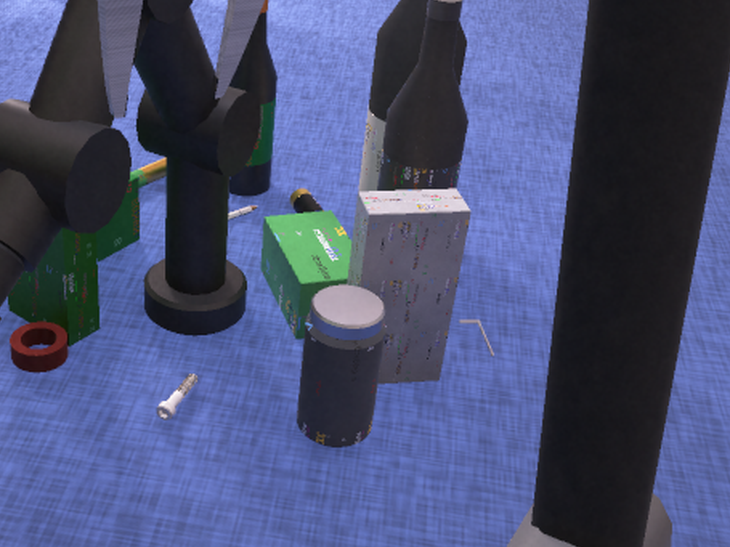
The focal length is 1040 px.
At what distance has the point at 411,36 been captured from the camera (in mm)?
991

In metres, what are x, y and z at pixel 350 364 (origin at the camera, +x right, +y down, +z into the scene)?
(-0.011, 0.071, 0.808)

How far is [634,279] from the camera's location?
1.555 feet

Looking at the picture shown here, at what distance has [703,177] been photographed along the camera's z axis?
46.0 cm

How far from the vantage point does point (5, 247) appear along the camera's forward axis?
2.168 feet

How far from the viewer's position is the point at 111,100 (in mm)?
560

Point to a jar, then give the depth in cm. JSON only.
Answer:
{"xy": [340, 366], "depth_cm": 80.8}

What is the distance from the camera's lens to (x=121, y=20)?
0.53 m

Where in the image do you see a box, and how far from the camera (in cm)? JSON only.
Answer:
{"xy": [304, 260], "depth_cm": 97.7}

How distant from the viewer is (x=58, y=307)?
91.3 centimetres

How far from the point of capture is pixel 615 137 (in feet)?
1.46

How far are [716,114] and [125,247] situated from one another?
2.455 ft

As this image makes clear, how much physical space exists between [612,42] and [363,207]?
1.417ft

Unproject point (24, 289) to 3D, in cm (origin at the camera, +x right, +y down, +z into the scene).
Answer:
(-31.4, 1.5, 93.4)
